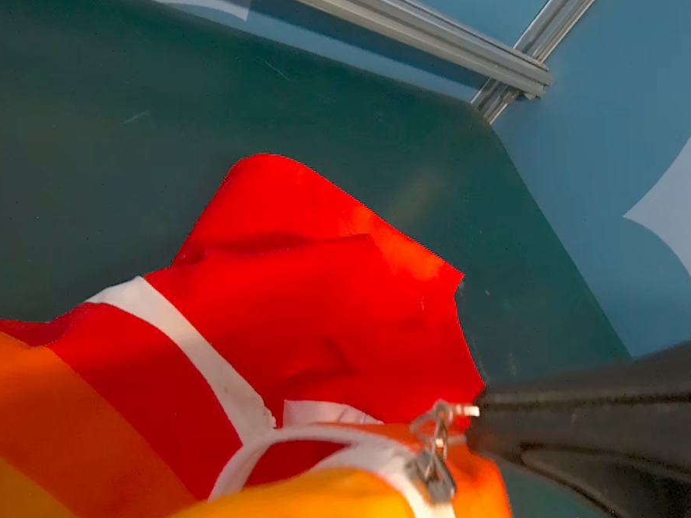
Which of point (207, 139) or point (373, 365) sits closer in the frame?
point (373, 365)

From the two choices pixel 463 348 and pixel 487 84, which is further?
pixel 487 84

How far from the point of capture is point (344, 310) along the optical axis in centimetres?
31.4

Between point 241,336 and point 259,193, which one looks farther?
point 259,193

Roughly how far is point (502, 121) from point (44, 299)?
647mm

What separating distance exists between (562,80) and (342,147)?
370 millimetres

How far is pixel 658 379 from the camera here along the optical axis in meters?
0.10

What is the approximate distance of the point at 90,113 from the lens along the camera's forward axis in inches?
14.55

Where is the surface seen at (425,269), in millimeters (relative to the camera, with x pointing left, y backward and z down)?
(-65, -413, 10)

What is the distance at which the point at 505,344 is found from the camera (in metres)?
0.47

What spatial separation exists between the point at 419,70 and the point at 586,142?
9.28 inches

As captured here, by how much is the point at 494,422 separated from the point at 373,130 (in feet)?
1.56

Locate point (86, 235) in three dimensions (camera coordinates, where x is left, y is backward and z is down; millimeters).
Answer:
(140, -315, -8)

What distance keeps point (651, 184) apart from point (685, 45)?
0.470ft

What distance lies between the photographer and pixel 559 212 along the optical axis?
0.71m

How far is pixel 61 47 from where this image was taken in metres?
0.39

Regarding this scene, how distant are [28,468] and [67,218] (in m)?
0.15

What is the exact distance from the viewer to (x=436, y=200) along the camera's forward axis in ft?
1.81

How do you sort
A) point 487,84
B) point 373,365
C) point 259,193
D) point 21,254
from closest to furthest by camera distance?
point 21,254 < point 373,365 < point 259,193 < point 487,84

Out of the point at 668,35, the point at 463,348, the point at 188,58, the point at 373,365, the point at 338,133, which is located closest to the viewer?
the point at 373,365

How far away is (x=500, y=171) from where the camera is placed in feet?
2.26

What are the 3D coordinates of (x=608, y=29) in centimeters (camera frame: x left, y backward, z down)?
(-32.8, -66.4, -25.8)

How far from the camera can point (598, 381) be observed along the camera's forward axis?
10.5 cm
